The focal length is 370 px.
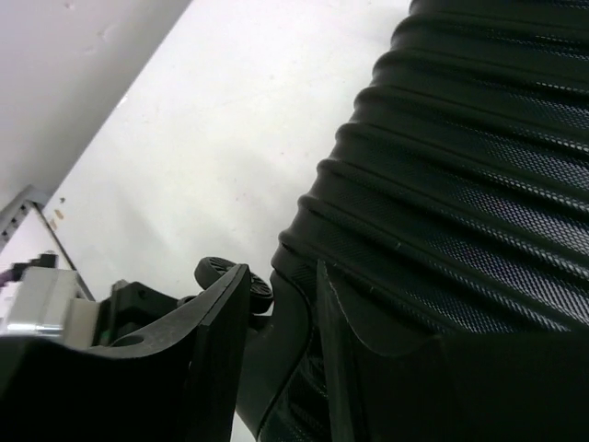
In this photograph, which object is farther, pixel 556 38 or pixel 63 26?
pixel 63 26

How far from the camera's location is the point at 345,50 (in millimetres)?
457

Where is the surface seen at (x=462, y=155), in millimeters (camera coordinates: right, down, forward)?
(68, -29, 148)

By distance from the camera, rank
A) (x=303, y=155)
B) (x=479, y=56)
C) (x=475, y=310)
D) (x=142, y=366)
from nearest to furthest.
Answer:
(x=142, y=366)
(x=475, y=310)
(x=479, y=56)
(x=303, y=155)

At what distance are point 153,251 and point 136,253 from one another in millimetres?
31

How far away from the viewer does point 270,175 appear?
448 millimetres

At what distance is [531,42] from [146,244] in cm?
47.6

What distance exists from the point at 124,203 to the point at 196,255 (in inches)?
6.68

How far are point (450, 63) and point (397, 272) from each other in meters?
0.099

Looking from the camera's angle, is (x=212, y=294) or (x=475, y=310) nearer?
(x=212, y=294)

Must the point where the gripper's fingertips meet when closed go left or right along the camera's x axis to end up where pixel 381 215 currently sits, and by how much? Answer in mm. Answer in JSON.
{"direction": "right", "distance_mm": 41}

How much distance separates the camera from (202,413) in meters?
0.074

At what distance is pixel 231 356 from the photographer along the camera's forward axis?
0.103m

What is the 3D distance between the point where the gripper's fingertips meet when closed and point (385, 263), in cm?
4.2

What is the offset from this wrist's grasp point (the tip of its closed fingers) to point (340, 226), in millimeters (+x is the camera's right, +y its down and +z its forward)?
(24, -19, 9)

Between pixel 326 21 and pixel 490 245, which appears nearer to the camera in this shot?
pixel 490 245

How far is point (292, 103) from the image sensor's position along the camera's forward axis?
467 millimetres

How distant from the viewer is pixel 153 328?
0.276 ft

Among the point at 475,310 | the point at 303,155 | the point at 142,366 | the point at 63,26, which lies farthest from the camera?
the point at 63,26

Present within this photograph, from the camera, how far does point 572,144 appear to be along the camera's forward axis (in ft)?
0.418

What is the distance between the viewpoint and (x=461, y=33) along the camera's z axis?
0.167 meters

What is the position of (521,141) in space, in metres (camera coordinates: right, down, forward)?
(0.087, -0.033, 0.140)

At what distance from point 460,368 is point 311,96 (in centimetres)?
46.1

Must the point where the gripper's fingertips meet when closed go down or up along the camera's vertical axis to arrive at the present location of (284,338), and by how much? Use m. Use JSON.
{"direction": "down", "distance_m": 0.029}

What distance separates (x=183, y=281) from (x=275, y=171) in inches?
7.07

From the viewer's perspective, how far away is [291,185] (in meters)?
0.431

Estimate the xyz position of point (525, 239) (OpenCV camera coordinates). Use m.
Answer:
(0.081, 0.005, 0.129)
